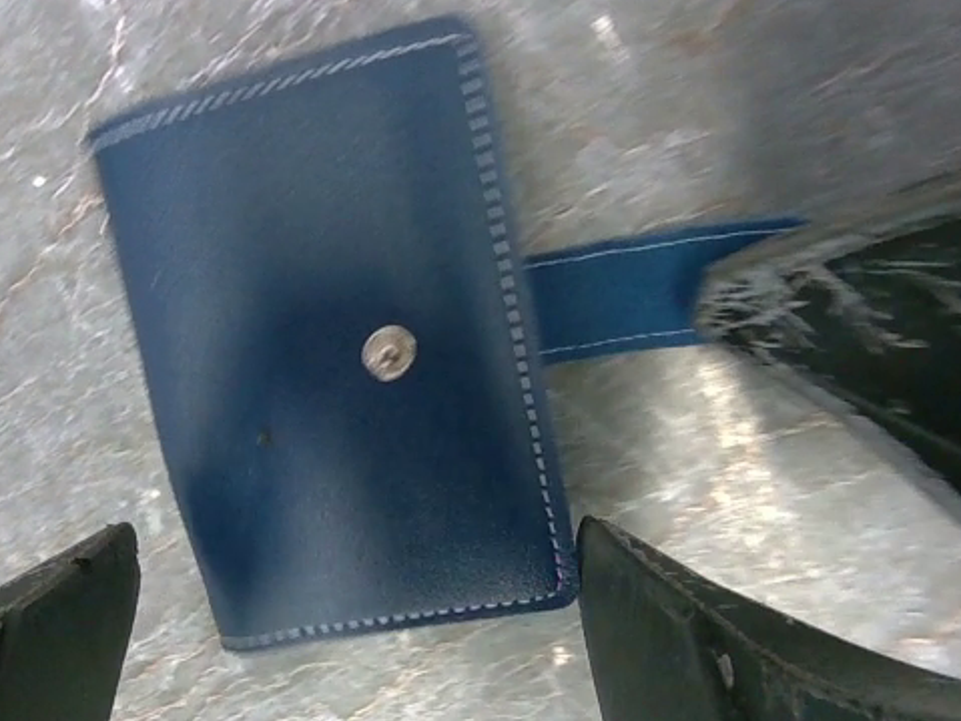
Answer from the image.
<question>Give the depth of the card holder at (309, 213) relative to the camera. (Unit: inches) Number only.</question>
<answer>5.4</answer>
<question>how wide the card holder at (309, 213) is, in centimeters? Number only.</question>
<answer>7.4</answer>
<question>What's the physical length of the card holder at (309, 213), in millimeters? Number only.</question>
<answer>103</answer>
